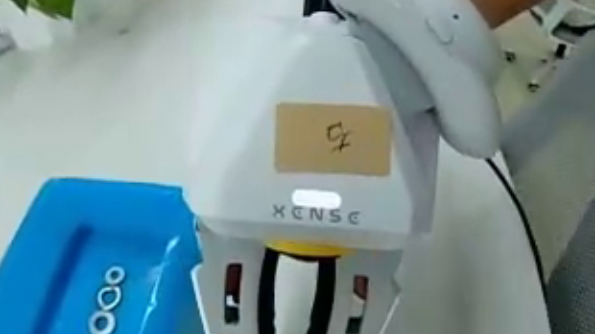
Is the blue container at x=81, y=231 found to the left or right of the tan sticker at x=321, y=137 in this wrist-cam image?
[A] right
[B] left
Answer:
[B] left
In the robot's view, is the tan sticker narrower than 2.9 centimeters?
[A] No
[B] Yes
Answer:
[B] Yes
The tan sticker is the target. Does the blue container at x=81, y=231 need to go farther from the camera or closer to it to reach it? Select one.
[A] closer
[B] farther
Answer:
[A] closer
